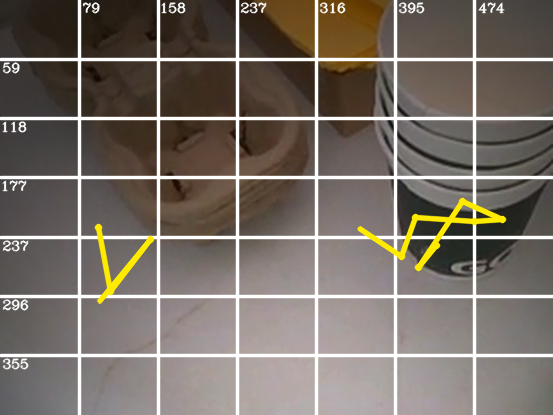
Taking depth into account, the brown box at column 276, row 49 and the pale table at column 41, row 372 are 23.9 centimetres apart.
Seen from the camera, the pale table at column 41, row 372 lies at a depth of 43.5 centimetres.
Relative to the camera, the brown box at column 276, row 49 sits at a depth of 49.5 centimetres.
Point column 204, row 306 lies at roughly 44.2 centimetres from the camera.
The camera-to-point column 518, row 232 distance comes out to 39.2 centimetres.
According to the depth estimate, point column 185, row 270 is 45.7 centimetres from the camera.
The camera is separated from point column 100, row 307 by 45.0 centimetres.
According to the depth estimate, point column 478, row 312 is 42.0 centimetres from the camera.
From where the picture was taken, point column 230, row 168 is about 40.7 centimetres away.
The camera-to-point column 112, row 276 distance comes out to 46.0 centimetres.
